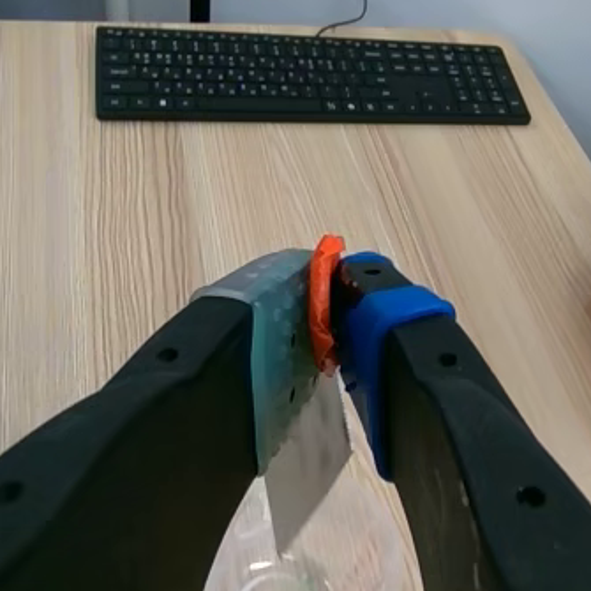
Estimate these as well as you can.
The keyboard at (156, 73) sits 24 inches from the camera.
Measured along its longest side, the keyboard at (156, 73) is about 16 inches.
